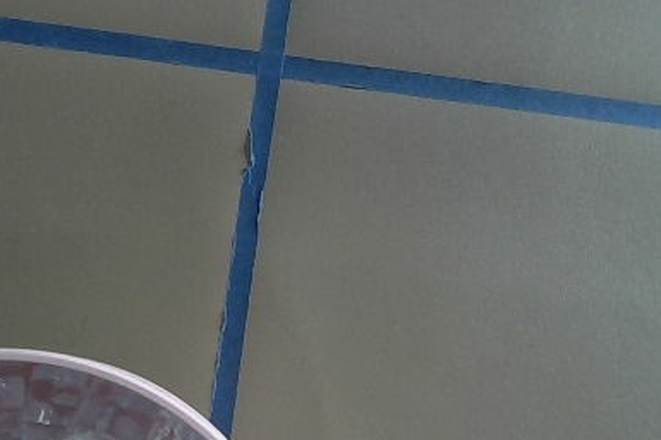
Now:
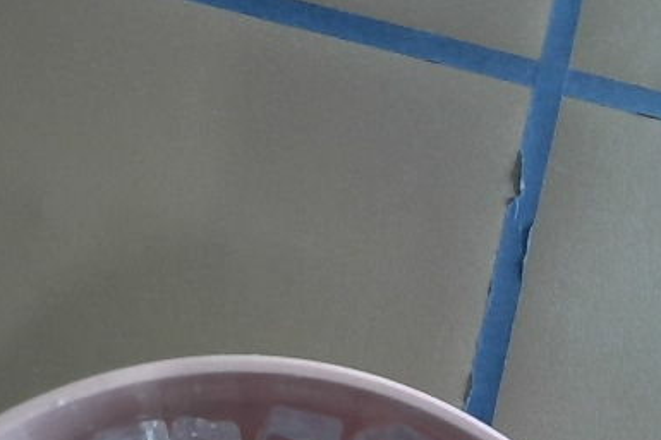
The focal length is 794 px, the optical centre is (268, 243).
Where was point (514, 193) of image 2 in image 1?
[246, 164]
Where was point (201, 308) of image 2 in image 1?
[13, 284]
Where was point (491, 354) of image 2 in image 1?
[240, 293]
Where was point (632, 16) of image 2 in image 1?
[334, 3]
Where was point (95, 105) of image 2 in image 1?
out of view
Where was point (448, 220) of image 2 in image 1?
[197, 192]
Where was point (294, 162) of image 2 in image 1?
[70, 160]
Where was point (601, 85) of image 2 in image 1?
[311, 66]
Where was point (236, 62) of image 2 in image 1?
[13, 84]
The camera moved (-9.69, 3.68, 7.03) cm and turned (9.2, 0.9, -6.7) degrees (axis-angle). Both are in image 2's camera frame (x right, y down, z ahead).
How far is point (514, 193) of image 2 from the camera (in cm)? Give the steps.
In image 1: (246, 164)
Lens distortion: small
Without the rotation = (246, 164) rotated by (-9.2, -0.9, 6.7) degrees = (236, 289)
Disparity in x = 236 - 514 = -278 px
Pixels from centre = 236 - 268 = -32 px
Depth = (focal length · move right - pixels from centre · move ahead) / disparity = (794 · (-9.69) - (-32) · 7.03) / (-278) = (-7693.86 - (-224.96)) / (-278) = -7468.9 / (-278) = 26.9 cm
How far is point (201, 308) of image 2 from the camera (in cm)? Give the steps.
In image 1: (13, 284)
Lens distortion: small
Without the rotation = (13, 284) rotated by (-9.2, -0.9, 6.7) degrees = (-16, 382)
Disparity in x = -16 - 201 = -217 px
Pixels from centre = -16 - 268 = -284 px
Depth = (focal length · move right - pixels from centre · move ahead) / disparity = (794 · (-9.69) - (-284) · 7.03) / (-217) = (-7693.86 - (-1996.52)) / (-217) = -5697.34 / (-217) = 26.3 cm
